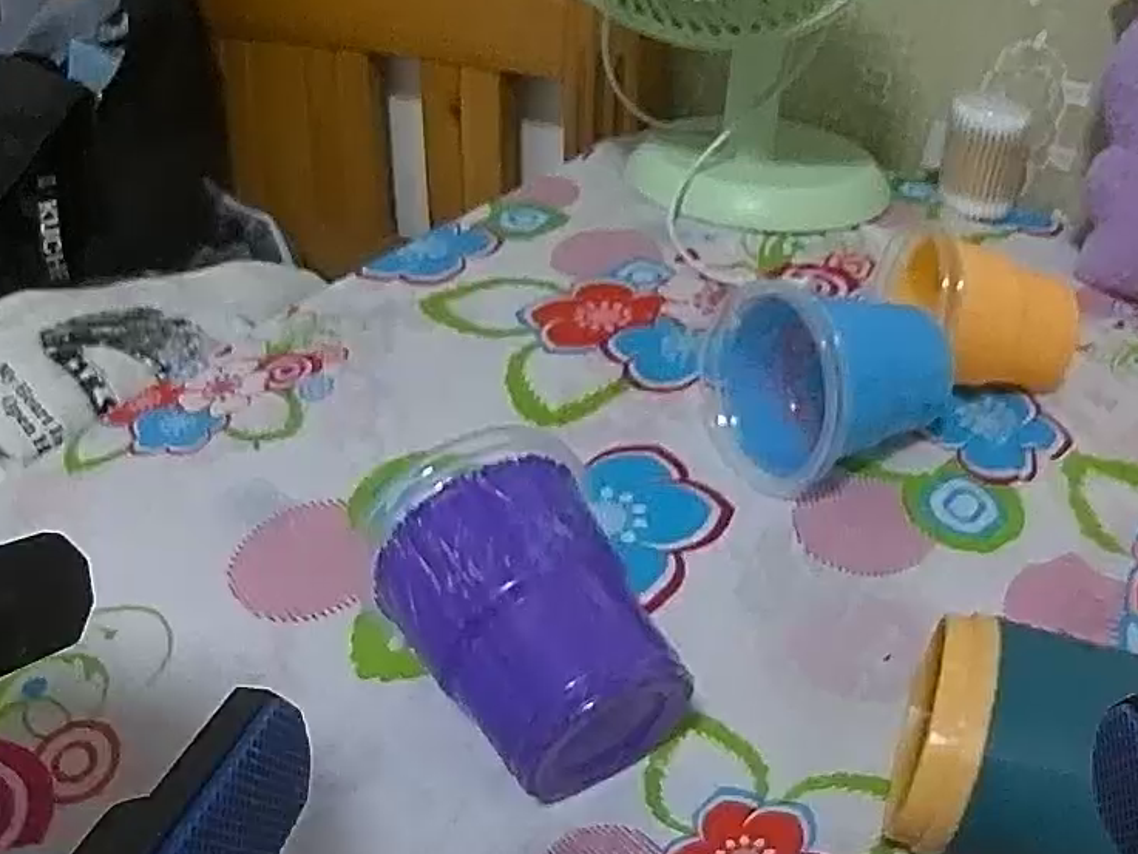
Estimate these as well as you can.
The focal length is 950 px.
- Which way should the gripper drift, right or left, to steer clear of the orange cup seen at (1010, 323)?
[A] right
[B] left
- [B]
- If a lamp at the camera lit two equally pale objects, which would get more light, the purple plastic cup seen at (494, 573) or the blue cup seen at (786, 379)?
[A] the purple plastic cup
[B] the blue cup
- [A]
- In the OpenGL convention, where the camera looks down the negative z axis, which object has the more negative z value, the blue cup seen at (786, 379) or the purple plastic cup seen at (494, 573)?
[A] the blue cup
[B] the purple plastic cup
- [A]
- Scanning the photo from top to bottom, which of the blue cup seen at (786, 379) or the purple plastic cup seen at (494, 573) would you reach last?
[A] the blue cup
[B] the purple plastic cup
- [B]
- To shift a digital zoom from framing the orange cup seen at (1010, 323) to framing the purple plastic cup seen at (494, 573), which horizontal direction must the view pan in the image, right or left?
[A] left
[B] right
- [A]
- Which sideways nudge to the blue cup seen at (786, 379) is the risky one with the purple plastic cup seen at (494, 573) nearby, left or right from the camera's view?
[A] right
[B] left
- [B]
